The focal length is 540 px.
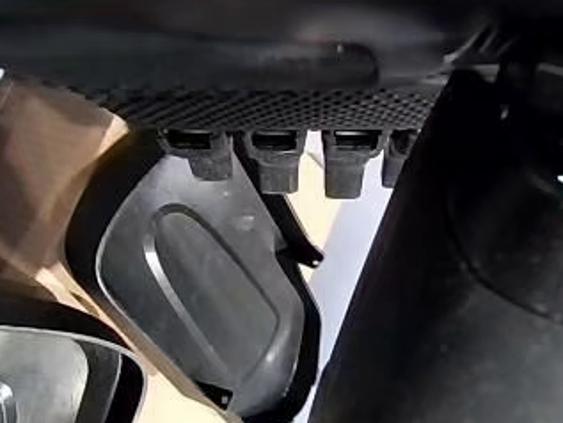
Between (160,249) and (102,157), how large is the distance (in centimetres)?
6.4

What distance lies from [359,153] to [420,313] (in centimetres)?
9.2

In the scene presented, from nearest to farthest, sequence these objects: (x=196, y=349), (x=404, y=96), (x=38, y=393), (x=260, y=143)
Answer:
1. (x=404, y=96)
2. (x=260, y=143)
3. (x=38, y=393)
4. (x=196, y=349)

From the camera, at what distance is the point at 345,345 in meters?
0.073

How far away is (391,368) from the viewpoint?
0.065 m

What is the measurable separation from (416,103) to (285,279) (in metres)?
0.353

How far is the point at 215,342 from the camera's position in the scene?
391mm

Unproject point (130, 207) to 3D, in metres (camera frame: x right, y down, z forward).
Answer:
(-0.084, -0.001, 0.311)

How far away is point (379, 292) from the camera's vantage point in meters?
0.067

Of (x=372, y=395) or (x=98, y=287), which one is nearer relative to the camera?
(x=372, y=395)

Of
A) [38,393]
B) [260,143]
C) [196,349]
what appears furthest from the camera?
[196,349]

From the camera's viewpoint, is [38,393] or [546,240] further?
[38,393]

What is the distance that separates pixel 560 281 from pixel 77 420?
32.7cm

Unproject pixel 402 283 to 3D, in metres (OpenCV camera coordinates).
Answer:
(0.015, 0.009, 0.064)

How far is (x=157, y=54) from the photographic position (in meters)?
0.063

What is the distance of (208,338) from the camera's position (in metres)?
0.385

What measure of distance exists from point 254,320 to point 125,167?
0.542 feet

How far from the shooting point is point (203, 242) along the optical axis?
359mm

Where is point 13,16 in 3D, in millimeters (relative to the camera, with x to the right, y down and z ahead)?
(-28, -20, 60)

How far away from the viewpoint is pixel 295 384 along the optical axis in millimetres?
481

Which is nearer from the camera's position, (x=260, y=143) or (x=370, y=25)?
(x=370, y=25)

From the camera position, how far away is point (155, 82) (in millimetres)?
70
